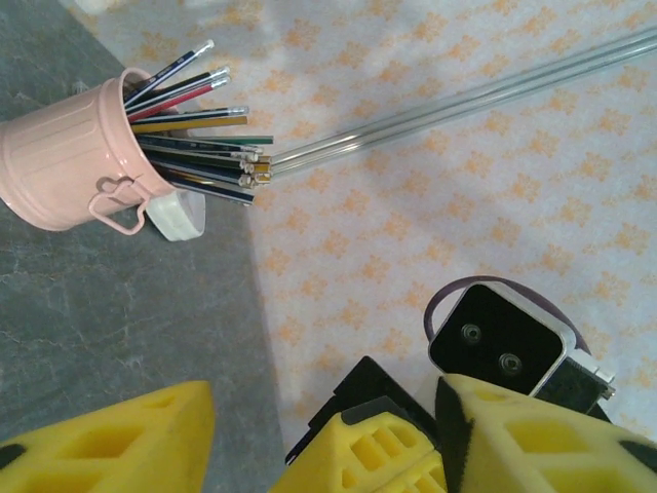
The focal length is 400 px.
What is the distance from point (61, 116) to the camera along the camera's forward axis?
0.910 ft

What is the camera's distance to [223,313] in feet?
1.911

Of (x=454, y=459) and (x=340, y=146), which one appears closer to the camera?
(x=454, y=459)

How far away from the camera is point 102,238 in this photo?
14.87 inches

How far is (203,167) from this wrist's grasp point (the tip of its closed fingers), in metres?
0.233

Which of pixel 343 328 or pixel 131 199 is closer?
pixel 131 199

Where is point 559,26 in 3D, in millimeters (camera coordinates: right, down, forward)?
(399, -373, 674)

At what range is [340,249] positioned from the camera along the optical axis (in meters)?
0.794

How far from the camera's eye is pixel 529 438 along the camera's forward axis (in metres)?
0.071

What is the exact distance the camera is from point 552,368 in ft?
0.483

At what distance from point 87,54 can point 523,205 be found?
0.704 m

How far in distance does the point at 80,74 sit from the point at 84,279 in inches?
8.91

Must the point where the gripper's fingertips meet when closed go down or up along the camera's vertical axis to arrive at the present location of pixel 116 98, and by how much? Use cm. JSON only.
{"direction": "up", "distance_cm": 13.4}

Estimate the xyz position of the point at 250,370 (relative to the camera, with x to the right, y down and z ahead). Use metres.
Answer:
(-0.112, 0.189, 0.620)

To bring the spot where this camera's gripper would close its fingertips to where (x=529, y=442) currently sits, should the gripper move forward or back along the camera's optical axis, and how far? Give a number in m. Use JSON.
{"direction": "back", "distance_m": 0.022}

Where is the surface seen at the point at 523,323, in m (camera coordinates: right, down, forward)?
(0.076, 0.029, 0.154)

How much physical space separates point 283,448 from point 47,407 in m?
0.459

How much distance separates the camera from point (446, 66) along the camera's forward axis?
0.708m

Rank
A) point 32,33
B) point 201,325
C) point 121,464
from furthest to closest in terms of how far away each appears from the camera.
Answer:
point 201,325 > point 32,33 > point 121,464

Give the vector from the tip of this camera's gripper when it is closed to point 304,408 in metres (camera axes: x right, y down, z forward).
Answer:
(-0.036, 0.256, 0.635)

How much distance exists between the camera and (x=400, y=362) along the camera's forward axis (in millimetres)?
712

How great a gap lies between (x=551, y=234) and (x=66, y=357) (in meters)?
0.733

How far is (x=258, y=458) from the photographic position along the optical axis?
56.0 cm

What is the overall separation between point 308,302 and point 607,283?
519 millimetres

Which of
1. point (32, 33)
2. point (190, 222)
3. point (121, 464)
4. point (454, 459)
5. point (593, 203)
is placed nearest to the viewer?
point (121, 464)

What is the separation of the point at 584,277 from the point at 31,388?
764 mm

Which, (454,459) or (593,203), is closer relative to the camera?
(454,459)
